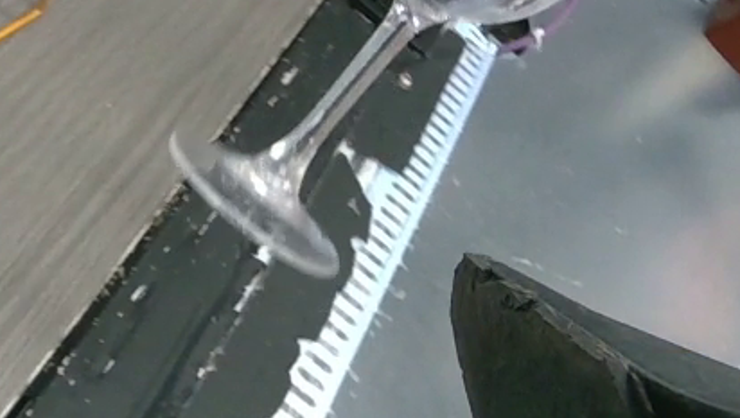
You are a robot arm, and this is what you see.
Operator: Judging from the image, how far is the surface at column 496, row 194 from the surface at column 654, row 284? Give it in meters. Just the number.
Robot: 0.144
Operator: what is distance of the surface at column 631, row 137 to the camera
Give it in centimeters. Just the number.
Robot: 66.4
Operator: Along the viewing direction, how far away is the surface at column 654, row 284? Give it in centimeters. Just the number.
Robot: 60.4
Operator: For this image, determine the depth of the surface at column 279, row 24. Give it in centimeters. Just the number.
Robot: 50.4
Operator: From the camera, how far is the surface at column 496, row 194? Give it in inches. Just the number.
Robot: 21.7
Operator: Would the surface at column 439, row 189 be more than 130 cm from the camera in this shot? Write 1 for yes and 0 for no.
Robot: 0
